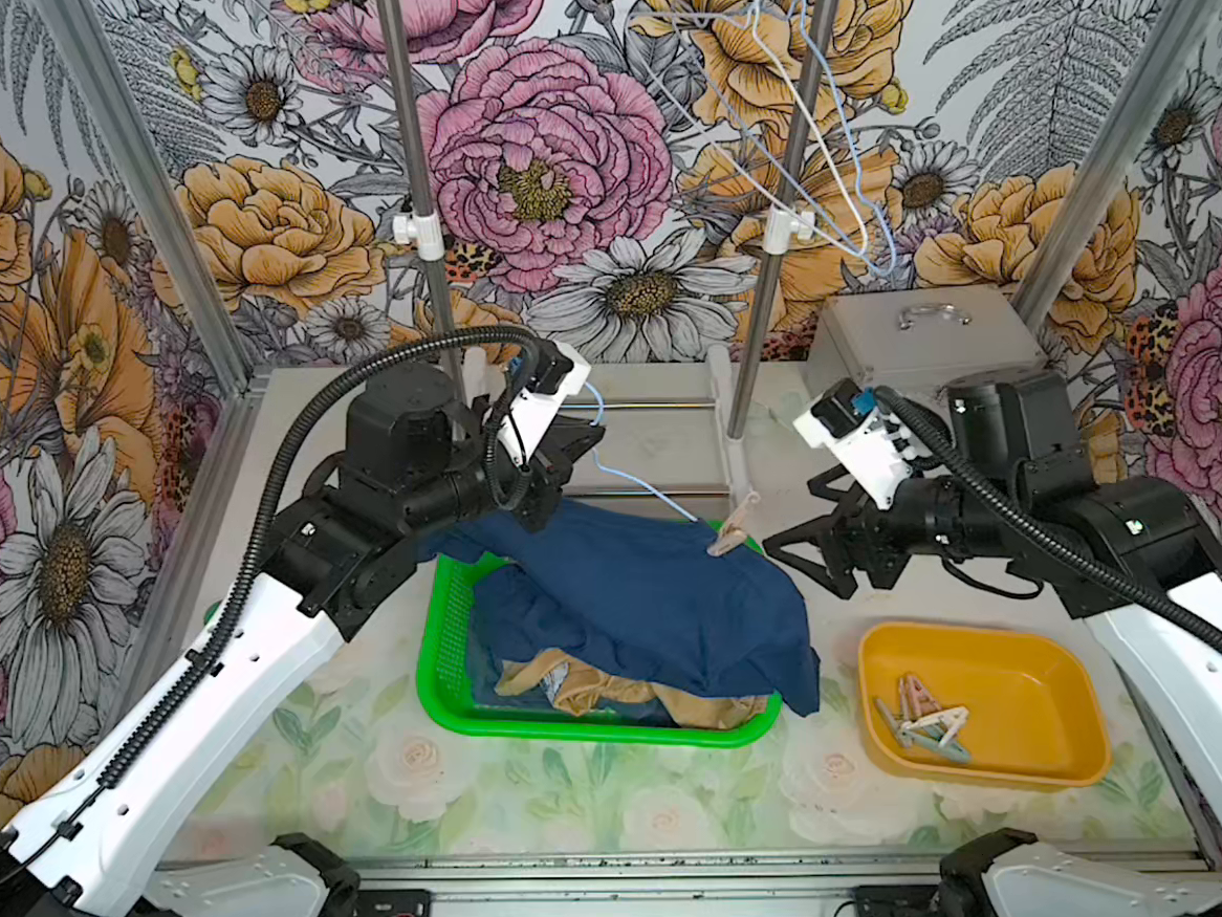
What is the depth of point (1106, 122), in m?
0.972
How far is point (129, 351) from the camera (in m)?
0.991
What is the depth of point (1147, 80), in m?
0.908
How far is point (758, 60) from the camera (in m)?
0.917
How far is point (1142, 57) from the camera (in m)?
0.911
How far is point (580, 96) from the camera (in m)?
0.950
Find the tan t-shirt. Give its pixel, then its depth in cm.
(573, 690), 80.4 cm
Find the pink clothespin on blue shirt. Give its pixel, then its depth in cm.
(918, 699), 88.7 cm
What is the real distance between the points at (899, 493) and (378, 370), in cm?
38.0
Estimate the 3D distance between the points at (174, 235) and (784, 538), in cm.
88.9
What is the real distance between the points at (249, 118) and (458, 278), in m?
0.329
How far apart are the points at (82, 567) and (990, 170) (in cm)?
119.9
